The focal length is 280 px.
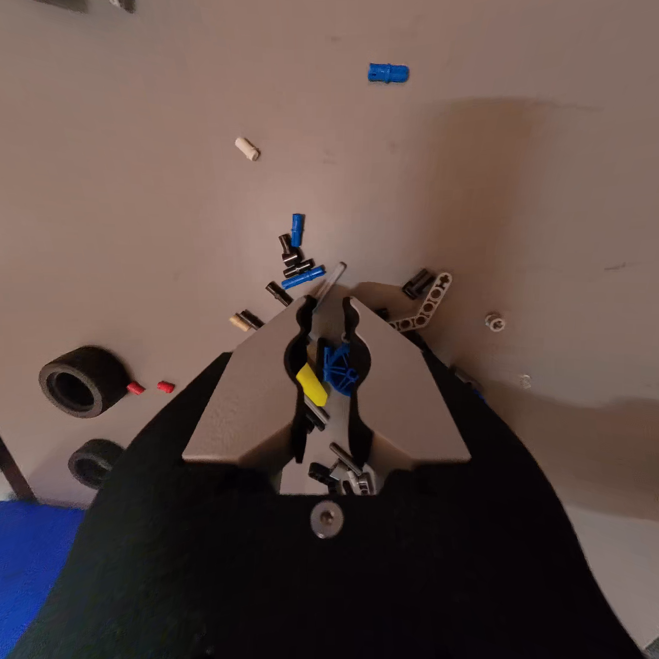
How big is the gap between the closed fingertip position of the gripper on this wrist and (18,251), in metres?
0.19

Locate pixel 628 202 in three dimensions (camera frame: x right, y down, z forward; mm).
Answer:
(133, -56, 123)

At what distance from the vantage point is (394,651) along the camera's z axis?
1.45 inches

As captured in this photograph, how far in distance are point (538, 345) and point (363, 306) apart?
0.11 meters

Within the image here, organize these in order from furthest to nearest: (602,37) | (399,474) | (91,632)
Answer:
(602,37)
(399,474)
(91,632)

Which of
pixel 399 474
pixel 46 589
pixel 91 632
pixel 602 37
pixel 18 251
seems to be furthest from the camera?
pixel 46 589

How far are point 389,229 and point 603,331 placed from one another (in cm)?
12.7

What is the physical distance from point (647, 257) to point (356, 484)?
210mm

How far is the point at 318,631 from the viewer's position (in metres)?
0.04

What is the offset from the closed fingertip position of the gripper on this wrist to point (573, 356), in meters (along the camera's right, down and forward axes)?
(0.136, 0.029, 0.001)

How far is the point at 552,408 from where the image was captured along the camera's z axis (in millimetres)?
168

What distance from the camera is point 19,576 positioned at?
211 mm

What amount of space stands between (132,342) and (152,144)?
11.7 centimetres

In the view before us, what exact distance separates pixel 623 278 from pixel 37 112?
0.973ft

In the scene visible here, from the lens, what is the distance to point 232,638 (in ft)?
0.12

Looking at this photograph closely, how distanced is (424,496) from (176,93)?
181mm

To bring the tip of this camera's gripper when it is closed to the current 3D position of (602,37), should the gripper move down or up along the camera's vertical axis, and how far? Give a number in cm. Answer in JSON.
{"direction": "up", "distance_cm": 9.5}

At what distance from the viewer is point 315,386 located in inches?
6.75

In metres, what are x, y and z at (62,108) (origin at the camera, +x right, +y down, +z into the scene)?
(-0.128, -0.106, 0.132)

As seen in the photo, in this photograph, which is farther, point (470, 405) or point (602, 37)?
point (602, 37)

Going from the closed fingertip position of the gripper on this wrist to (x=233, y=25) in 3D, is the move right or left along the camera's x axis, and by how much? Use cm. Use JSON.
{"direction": "left", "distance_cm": 3.9}

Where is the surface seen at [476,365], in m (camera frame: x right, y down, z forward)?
(0.087, 0.021, 0.162)

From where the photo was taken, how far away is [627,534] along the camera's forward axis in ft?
0.66

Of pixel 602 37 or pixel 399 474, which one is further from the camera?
pixel 602 37

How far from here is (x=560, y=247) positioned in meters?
0.13

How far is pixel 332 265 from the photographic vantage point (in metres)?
0.15

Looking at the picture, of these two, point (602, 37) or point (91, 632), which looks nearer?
point (91, 632)
